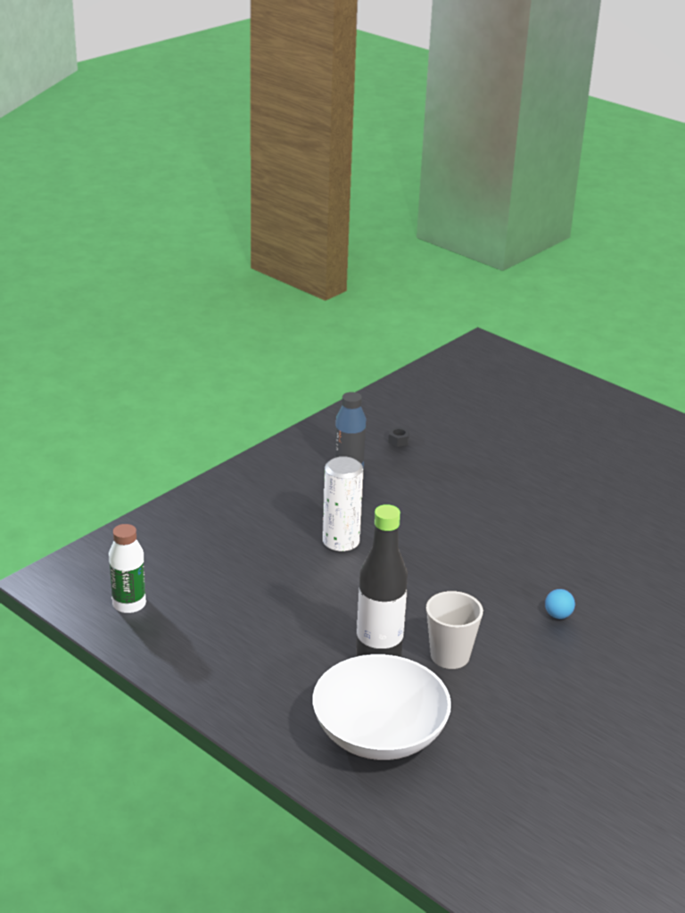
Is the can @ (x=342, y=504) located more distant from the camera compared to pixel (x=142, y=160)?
Nope.
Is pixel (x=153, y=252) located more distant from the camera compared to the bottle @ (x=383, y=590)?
Yep.
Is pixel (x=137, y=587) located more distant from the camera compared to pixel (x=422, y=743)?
Yep.
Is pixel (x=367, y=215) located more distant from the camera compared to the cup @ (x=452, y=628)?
Yep.
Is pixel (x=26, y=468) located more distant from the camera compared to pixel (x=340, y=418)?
Yep.
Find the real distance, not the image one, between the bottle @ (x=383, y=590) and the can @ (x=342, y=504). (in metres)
0.26
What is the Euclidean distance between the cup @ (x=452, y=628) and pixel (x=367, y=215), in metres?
3.78
